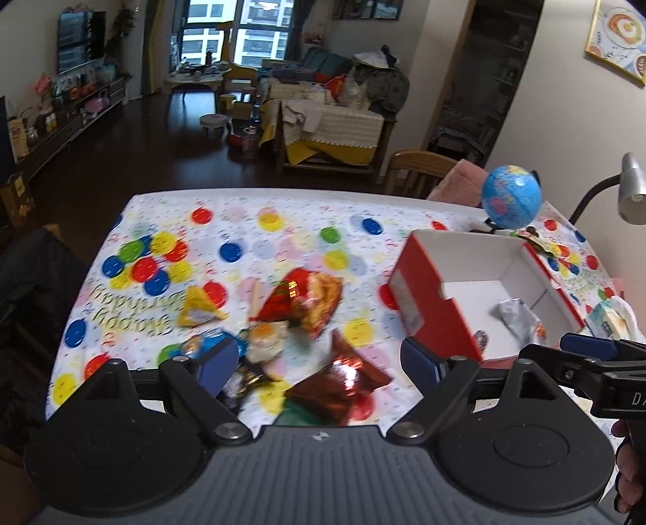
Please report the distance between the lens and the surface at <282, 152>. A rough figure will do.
Close to 2.0 m.
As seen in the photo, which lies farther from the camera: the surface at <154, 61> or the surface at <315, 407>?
The surface at <154, 61> is the more distant one.
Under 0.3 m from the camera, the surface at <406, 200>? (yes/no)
no
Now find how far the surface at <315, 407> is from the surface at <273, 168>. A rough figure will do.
They're about 2.1 m apart.
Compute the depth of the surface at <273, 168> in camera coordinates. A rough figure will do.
2.2 m from the camera.
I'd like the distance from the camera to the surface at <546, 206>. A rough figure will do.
About 0.7 m.
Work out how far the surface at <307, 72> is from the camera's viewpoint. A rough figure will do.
It's roughly 2.4 m from the lens.
